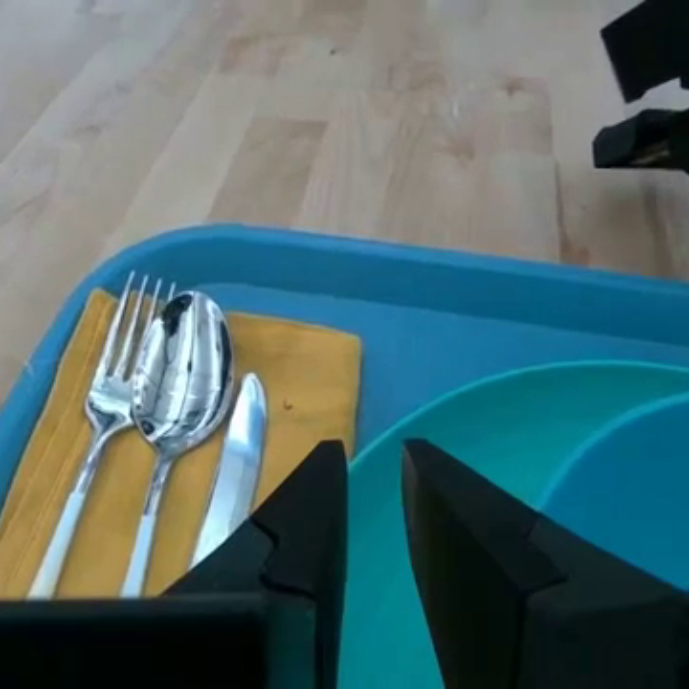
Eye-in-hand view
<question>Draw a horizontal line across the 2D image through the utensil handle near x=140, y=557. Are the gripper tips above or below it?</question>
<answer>The gripper tips appear above the utensil handle near x=140, y=557 in the 2D image.</answer>
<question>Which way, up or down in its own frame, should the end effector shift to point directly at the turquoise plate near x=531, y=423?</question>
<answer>To aim directly at the turquoise plate near x=531, y=423, the end effector must shift, in its own frame, down.</answer>
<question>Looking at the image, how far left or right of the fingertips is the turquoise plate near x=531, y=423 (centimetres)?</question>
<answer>Laterally, the turquoise plate near x=531, y=423 lies away from the gripper tips by 7.4 cm to the right.</answer>
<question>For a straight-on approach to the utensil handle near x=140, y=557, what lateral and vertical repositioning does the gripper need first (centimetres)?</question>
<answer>Depth aside, aligning with the utensil handle near x=140, y=557 needs a move of 6.8 cm to the left and 8.2 cm down.</answer>
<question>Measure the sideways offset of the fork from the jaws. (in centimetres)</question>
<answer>The TCP must translate sideways to align with the fork, by 9.1 cm to the left.</answer>
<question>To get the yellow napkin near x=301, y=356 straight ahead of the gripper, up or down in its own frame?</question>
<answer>To aim directly at the yellow napkin near x=301, y=356, the end effector must shift, in its own frame, down.</answer>
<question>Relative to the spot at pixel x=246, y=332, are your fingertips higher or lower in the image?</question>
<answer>In the image, the fingertips appear lower than the spot at pixel x=246, y=332.</answer>
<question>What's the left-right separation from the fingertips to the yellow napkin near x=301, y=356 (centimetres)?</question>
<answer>Measured sideways from the fingers, the position of the yellow napkin is 1.4 cm to the left.</answer>
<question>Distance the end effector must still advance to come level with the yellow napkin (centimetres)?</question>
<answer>For the fingertips to be even with the yellow napkin, the arm must advance 14.8 cm.</answer>
